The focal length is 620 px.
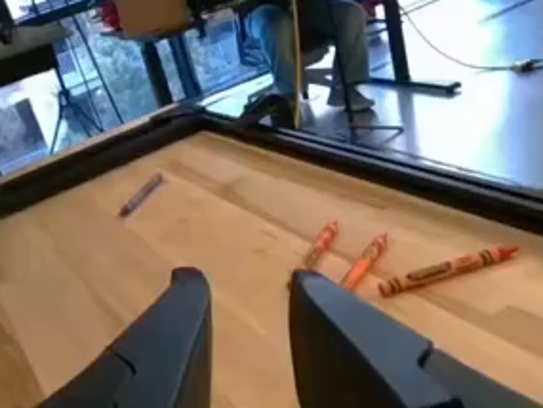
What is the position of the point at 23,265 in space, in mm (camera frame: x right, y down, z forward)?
(-237, 59, 569)

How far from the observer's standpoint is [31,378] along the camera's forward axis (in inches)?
16.08

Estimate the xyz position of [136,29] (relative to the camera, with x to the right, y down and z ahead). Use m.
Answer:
(-0.537, -0.690, 2.382)

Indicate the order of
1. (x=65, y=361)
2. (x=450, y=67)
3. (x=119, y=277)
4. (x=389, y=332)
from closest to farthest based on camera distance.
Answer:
1. (x=389, y=332)
2. (x=65, y=361)
3. (x=119, y=277)
4. (x=450, y=67)

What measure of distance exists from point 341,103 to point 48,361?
3.02 m

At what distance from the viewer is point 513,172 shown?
2393 mm

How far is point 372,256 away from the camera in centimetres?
44.5

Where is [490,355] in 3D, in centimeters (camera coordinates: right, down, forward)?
(11.4, 8.0, 34.2)

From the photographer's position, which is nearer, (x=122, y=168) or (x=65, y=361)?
(x=65, y=361)

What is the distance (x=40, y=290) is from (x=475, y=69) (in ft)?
10.97

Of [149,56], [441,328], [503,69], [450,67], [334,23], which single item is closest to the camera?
[441,328]

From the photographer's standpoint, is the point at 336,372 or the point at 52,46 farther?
the point at 52,46

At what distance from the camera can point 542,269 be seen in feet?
1.30

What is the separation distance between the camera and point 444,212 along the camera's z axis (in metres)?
0.48

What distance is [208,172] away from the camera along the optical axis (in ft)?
2.22

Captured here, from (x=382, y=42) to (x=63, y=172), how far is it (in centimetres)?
322.8

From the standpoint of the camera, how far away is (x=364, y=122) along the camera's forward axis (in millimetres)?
3187

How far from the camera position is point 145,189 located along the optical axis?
0.67m

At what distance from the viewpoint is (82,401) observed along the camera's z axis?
0.196 feet

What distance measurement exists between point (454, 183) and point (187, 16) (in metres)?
2.09

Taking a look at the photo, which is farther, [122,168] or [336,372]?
[122,168]

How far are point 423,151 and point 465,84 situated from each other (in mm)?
797

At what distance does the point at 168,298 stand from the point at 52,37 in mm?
1138
